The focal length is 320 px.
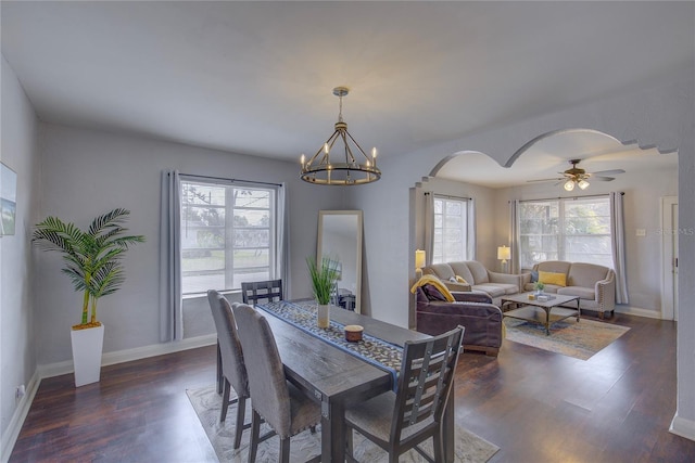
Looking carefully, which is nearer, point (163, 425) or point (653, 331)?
point (163, 425)

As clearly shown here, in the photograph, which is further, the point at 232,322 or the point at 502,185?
the point at 502,185

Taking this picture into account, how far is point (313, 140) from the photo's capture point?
378cm

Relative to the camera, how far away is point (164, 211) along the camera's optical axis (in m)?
3.79

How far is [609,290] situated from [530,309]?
1520 mm

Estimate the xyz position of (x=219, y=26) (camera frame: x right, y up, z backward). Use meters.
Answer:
(-0.69, 1.11, -1.73)

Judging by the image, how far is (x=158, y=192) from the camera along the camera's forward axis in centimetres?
382

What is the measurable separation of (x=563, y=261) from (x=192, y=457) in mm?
7062

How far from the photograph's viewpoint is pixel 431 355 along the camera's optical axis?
153 centimetres

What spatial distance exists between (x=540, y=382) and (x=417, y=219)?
11.5ft

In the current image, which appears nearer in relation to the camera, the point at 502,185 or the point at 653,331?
the point at 653,331

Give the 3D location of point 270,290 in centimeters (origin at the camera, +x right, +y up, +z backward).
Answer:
(-82, -63, -341)

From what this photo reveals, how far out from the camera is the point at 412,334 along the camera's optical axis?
2293mm

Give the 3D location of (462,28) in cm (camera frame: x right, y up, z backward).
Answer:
(62, 110, -173)

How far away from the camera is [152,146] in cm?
379

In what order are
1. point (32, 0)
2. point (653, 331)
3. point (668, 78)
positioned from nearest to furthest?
point (32, 0), point (668, 78), point (653, 331)

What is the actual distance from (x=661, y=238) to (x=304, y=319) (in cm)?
646

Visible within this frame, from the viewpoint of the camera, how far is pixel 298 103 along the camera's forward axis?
272cm

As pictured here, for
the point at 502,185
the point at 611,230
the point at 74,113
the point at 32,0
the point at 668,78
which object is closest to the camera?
the point at 32,0

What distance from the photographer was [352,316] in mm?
2738

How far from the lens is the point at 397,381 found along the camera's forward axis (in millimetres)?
1570

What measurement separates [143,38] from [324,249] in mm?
3654

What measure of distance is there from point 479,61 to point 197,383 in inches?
141
